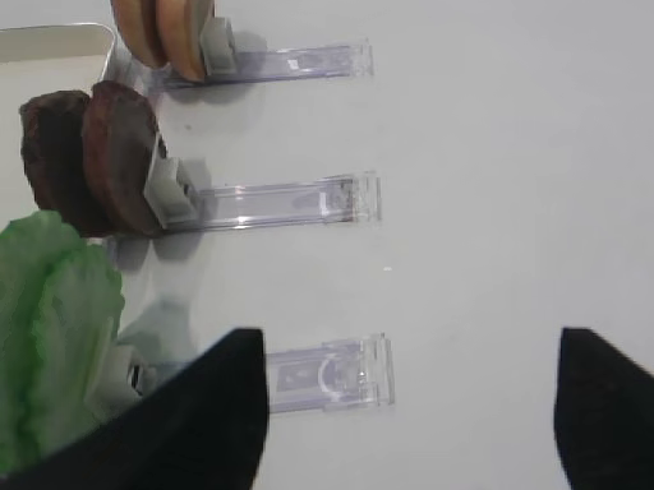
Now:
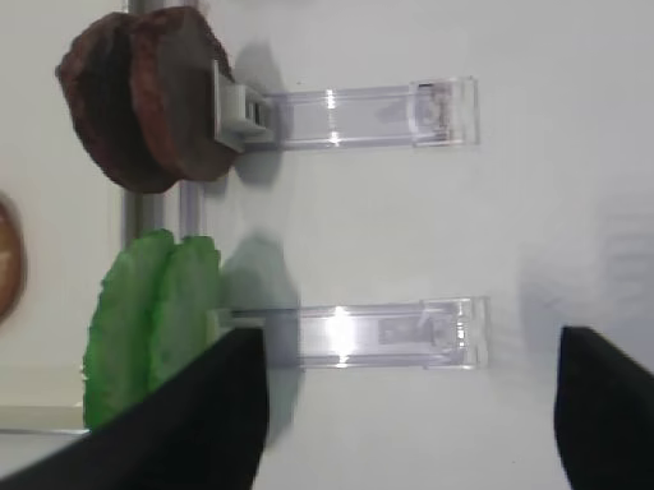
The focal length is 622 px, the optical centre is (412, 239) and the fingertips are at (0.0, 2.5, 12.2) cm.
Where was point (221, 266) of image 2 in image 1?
[122, 326]
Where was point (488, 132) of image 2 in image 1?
[389, 210]
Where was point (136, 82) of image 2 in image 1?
[89, 114]
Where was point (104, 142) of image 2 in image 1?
[45, 162]
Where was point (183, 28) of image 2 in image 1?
[136, 102]
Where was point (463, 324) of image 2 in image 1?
[364, 361]
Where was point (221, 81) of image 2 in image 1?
[159, 155]
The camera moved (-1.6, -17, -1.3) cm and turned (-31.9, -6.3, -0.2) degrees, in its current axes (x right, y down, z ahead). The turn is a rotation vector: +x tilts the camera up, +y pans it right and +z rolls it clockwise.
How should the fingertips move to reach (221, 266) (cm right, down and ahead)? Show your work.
In image 1: (122, 326)
Lens distortion: small
Without the rotation = (122, 326) rotated by (31.9, 6.3, 0.2) degrees = (183, -34)
Parallax in y = -34 − 266 = -300 px
Pixels from centre = -34 − 239 = -273 px
Depth = (focal length × move down − pixels from centre × move ahead) / parallax = (622 × (-17) − (-273) × (-1.3)) / (-300) = (-10574 − 354.9) / (-300) = -10928.9 / (-300) = 36.4 cm
Right of the camera = (x − centre x) × depth / focal length = (221 − 412) × 36.4 / 622 = -11.2 cm
Down from the camera = (y − centre y) × depth / focal length = (266 − 239) × 36.4 / 622 = 1.6 cm
Offset = (right, down, depth) − fingertips = (-11.2, 1.6, 36.4) − (0.0, 2.5, 12.2) = (-11.2, -0.9, 24.2) cm
Between the fingers? no
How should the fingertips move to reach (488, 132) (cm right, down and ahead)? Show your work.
In image 1: (389, 210)
Lens distortion: small
Without the rotation = (389, 210) rotated by (31.9, 6.3, 0.2) degrees = (463, -191)
Parallax in y = -191 − 132 = -323 px
Pixels from centre = -191 − 239 = -430 px
Depth = (focal length × move down − pixels from centre × move ahead) / parallax = (622 × (-17) − (-430) × (-1.3)) / (-323) = (-10574 − 559) / (-323) = -11133 / (-323) = 34.5 cm
Right of the camera = (x − centre x) × depth / focal length = (488 − 412) × 34.5 / 622 = 4.2 cm
Down from the camera = (y − centre y) × depth / focal length = (132 − 239) × 34.5 / 622 = -5.9 cm
Offset = (right, down, depth) − fingertips = (4.2, -5.9, 34.5) − (0.0, 2.5, 12.2) = (4.2, -8.4, 22.3) cm
Between the fingers? no
